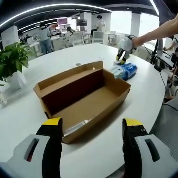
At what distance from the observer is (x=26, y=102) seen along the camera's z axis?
31.4 cm

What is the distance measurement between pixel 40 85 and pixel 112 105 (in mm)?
342

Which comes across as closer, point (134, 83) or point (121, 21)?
point (134, 83)

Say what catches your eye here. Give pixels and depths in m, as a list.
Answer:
- open shoe box (83, 98): 0.336 m

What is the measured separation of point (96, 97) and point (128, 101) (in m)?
0.146

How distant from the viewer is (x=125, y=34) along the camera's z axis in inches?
142.31

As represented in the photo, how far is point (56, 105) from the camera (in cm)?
28.0

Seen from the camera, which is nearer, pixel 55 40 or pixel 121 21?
pixel 55 40

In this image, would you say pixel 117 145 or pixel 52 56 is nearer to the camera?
pixel 117 145

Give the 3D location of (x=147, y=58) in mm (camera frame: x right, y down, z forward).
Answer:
(1876, -962, 1899)

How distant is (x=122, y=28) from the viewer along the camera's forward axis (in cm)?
361.2

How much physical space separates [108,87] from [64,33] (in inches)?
122.90

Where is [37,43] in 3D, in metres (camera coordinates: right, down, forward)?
(-1.995, -1.693, 2.159)

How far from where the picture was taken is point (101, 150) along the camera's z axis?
0.186m

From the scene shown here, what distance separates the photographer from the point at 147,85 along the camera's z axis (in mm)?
395

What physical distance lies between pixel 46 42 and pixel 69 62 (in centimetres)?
232.0

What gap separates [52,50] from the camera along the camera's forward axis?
8.418ft

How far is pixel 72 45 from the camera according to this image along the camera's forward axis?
233.0cm
